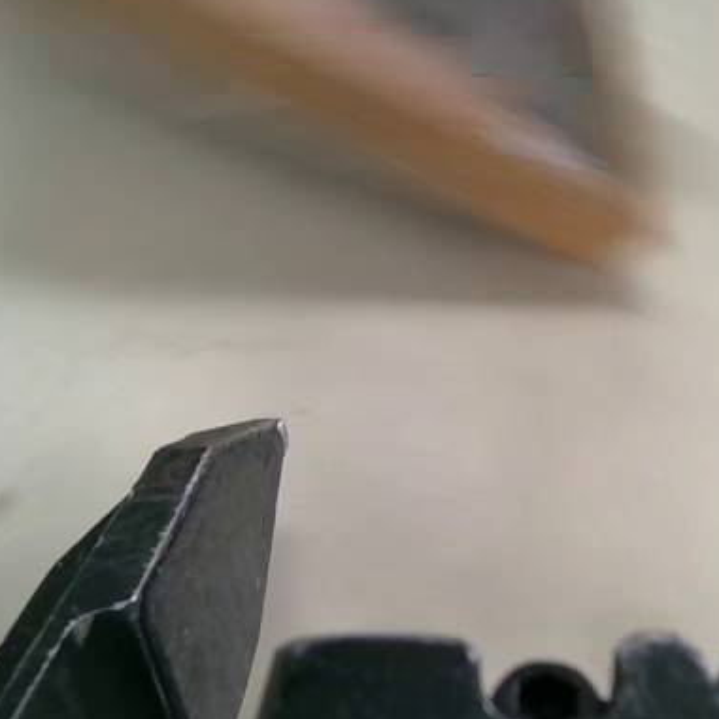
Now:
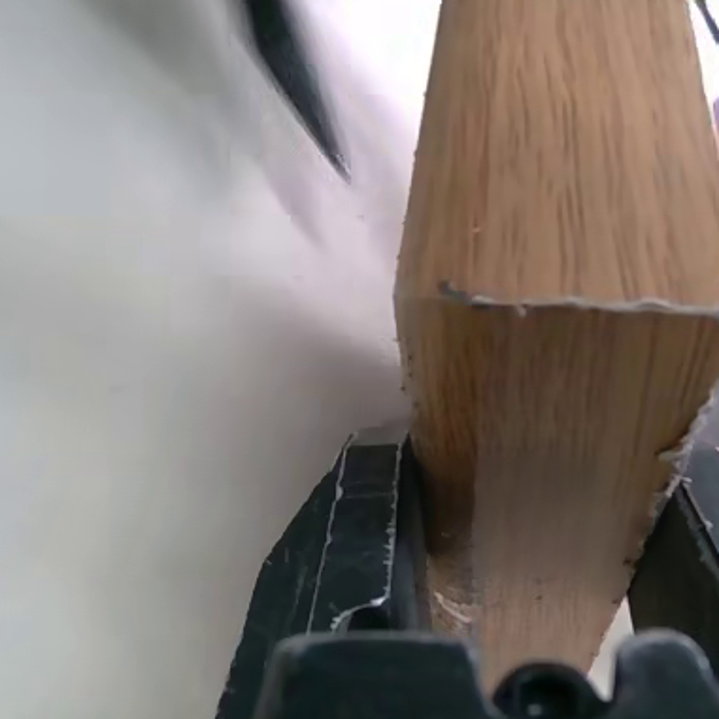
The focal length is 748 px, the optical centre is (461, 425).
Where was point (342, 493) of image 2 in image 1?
on the gripper
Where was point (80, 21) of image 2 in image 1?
out of view
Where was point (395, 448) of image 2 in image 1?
on the gripper
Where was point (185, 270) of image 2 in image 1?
out of view
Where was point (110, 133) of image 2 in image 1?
out of view
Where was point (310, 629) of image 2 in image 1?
on the gripper
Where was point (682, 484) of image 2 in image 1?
on the gripper
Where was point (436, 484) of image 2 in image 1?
on the gripper
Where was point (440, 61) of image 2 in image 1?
out of view
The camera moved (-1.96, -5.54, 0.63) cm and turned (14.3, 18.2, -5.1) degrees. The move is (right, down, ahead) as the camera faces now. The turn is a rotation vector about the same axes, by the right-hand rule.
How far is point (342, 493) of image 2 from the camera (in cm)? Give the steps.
Match in image 1: it moves with the camera, so can't triangulate
Depth by eye ≈ 8.0 cm
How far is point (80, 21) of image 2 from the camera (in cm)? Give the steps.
Match in image 1: out of view, so can't triangulate
Depth by eye ≈ 17.6 cm
